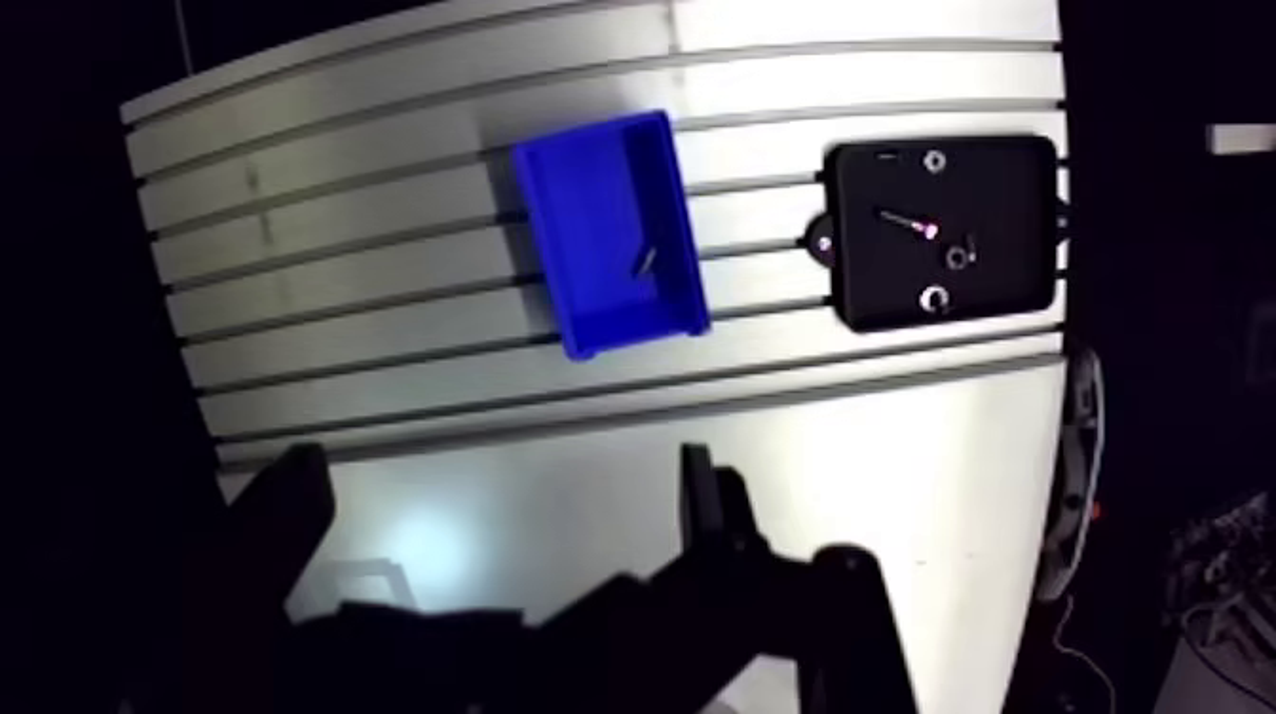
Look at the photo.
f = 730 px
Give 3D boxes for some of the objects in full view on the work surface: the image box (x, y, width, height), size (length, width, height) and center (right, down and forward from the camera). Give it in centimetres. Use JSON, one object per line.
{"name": "blue plastic bin", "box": [515, 112, 195, 249], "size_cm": [16.0, 11.0, 5.9], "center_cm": [-1.9, -8.6, 51.7]}

